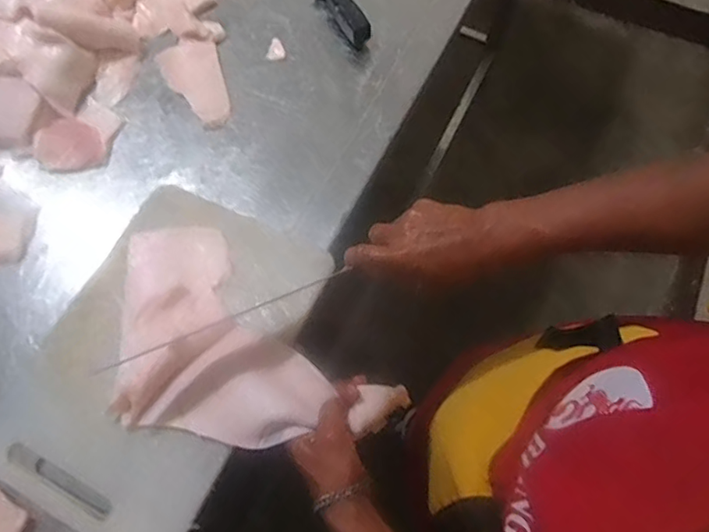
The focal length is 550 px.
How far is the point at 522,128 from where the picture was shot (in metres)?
1.574

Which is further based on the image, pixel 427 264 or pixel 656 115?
pixel 656 115

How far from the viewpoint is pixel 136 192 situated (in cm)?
66.0

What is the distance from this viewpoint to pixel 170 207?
2.009ft

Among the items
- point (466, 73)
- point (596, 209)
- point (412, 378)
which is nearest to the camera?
point (596, 209)

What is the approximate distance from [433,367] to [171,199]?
886 mm

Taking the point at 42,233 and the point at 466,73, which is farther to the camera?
the point at 466,73

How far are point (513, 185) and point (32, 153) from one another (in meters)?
1.212

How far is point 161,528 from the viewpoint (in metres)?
0.498

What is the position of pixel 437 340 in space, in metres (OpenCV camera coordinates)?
(0.201, 0.180, 1.323)

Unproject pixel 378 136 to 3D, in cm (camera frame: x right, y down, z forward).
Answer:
(3.0, -15.9, 67.5)

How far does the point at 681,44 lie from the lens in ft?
5.633

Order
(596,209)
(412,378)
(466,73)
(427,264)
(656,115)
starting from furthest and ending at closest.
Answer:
(656,115) → (466,73) → (412,378) → (427,264) → (596,209)

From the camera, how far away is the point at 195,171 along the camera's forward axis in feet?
2.222

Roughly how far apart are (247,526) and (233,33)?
0.915m

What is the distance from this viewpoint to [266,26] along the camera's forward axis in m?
0.755

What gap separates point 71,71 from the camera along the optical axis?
0.673 metres

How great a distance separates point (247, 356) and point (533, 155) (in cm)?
126.6

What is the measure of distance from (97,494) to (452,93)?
1.303 m

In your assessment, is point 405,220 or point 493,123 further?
point 493,123

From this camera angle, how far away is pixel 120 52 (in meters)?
0.716

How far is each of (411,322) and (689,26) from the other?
50.47 inches

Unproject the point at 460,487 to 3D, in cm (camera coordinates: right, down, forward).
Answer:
(10.4, 21.6, 53.7)
